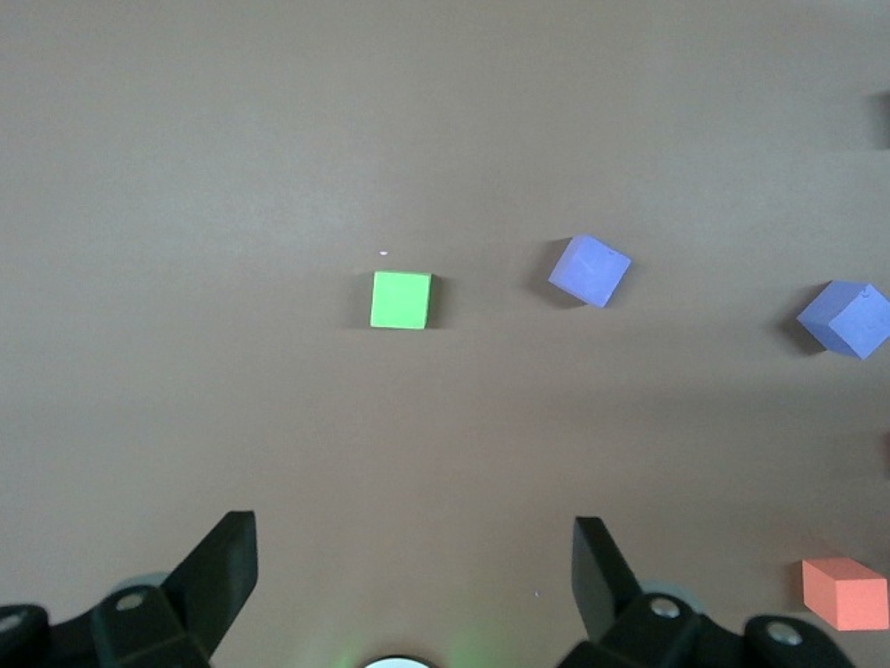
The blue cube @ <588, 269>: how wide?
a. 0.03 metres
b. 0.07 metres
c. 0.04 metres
b. 0.07 metres
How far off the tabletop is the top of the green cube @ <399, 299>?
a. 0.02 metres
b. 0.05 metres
b. 0.05 metres
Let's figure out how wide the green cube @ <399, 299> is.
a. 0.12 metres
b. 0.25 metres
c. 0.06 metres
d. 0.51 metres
c. 0.06 metres
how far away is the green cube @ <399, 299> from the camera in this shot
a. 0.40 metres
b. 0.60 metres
b. 0.60 metres
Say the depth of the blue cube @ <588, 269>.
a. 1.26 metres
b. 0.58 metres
b. 0.58 metres
